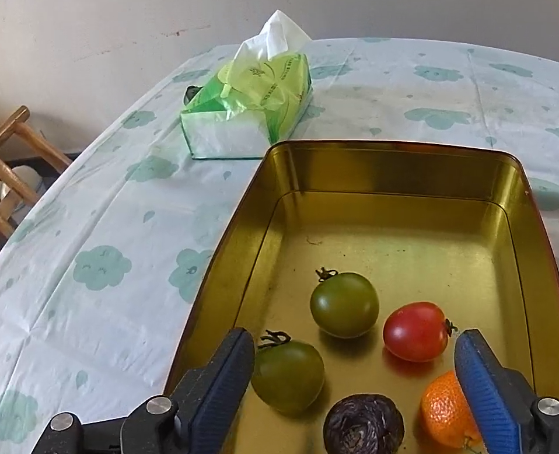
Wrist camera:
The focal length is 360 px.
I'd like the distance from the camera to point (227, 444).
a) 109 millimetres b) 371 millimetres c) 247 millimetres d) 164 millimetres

d

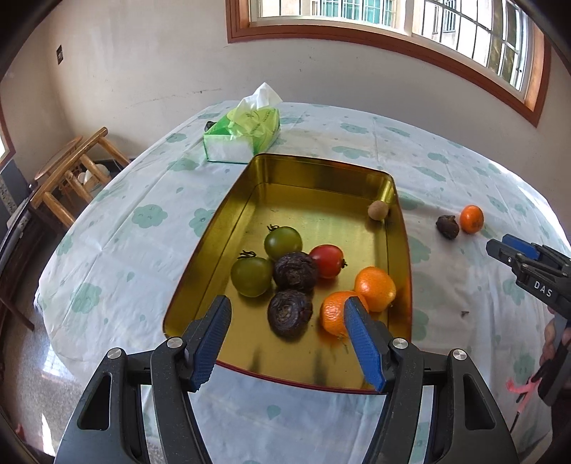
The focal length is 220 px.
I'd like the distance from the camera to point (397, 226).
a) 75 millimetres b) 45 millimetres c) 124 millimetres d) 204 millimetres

d

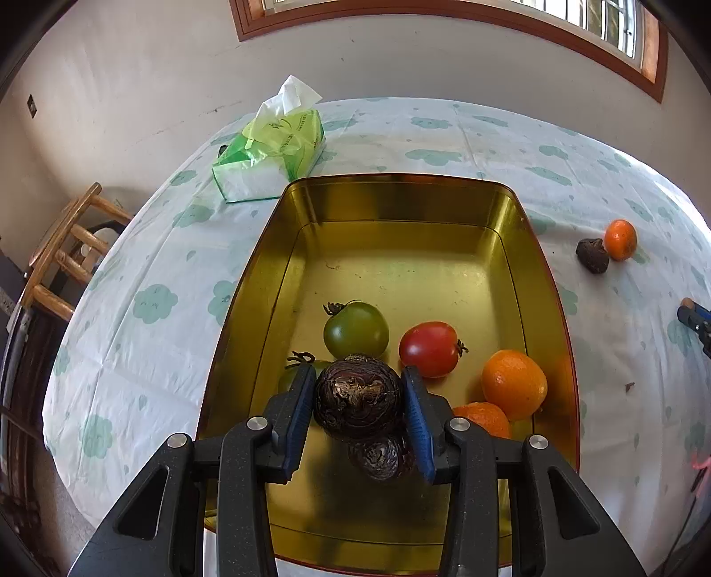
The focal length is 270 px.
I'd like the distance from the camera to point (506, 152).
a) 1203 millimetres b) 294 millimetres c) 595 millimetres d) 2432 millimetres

b

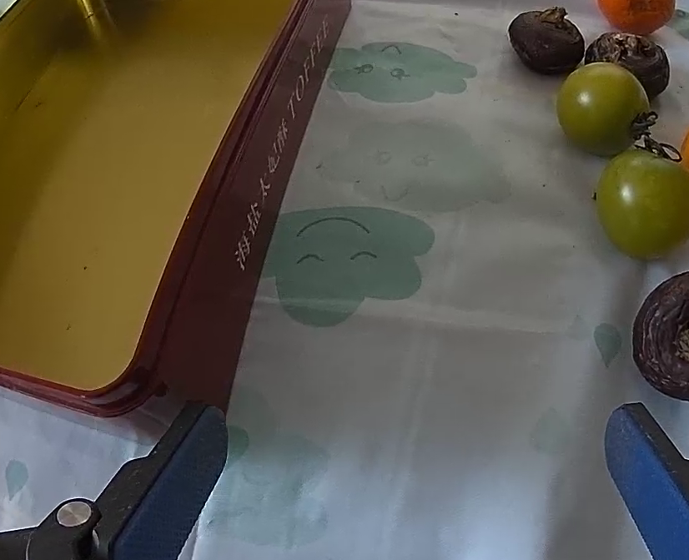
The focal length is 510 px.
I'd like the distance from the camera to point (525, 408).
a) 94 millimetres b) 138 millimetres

b

